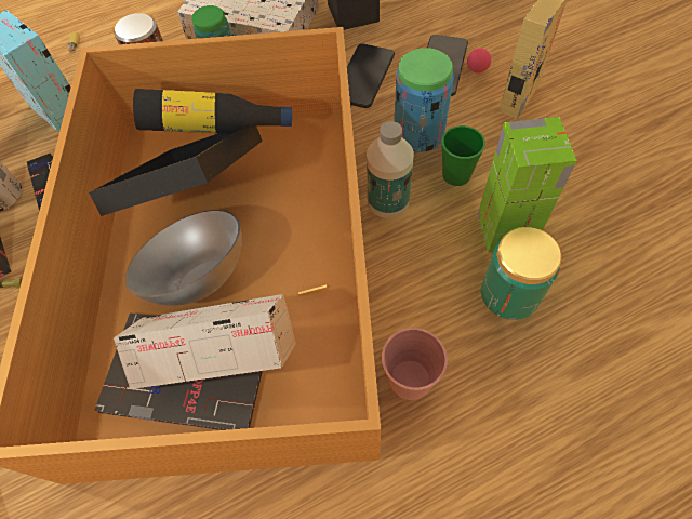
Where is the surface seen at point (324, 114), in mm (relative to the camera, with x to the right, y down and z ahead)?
(-37, -258, 980)

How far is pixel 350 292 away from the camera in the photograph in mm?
804

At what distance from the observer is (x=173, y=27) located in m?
1.118

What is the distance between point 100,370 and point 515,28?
950 mm

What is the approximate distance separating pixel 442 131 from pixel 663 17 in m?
0.548

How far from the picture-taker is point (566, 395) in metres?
0.720

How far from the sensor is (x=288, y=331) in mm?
687

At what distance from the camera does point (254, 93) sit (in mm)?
929

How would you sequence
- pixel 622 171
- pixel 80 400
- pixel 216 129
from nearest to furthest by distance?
pixel 80 400, pixel 216 129, pixel 622 171

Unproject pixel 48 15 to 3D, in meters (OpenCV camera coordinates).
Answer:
(-0.622, -0.509, 1.155)

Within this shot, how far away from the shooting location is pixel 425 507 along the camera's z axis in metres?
0.662

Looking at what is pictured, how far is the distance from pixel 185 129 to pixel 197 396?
15.46 inches

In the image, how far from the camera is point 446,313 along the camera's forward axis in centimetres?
78.5

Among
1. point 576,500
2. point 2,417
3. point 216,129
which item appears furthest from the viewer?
point 216,129

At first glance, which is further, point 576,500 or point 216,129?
point 216,129

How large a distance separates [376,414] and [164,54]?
2.089ft

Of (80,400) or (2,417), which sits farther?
(80,400)

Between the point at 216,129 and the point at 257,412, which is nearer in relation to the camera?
the point at 257,412

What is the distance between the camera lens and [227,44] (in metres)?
0.842

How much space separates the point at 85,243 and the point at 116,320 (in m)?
0.117

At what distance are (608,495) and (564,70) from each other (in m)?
0.723

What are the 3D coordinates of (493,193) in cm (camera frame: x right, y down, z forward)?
(20.5, -9.2, 76.7)

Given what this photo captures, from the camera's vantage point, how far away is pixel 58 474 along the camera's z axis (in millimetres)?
635
